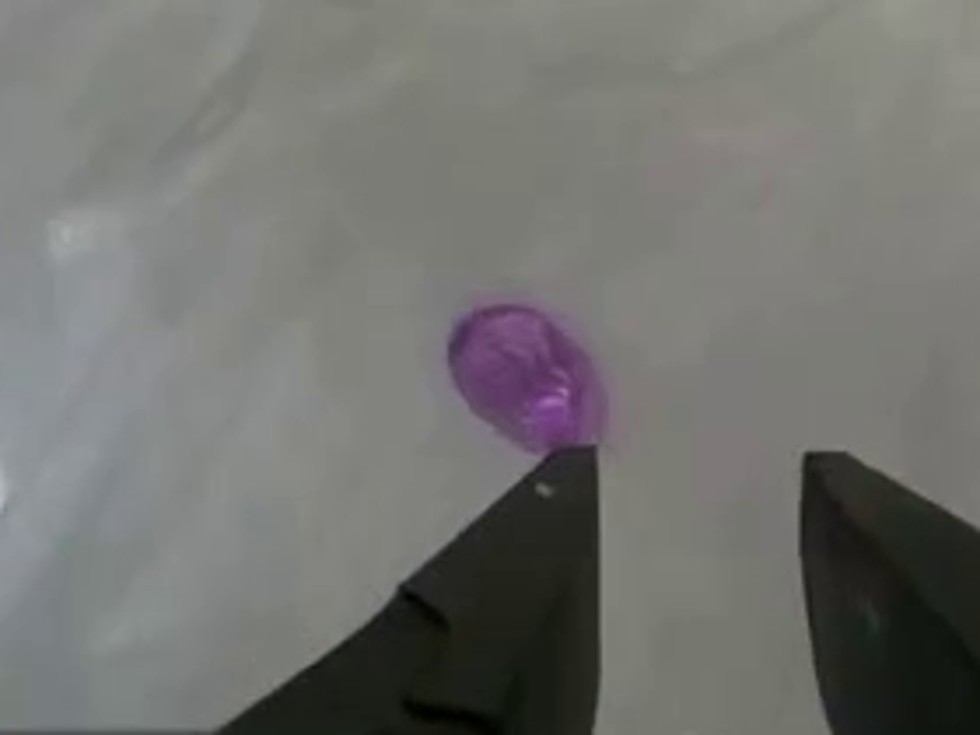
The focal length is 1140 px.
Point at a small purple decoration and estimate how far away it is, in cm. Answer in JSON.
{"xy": [526, 376], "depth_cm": 14.0}
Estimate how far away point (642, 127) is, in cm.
13.4
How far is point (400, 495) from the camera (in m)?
0.142
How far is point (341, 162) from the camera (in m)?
0.125
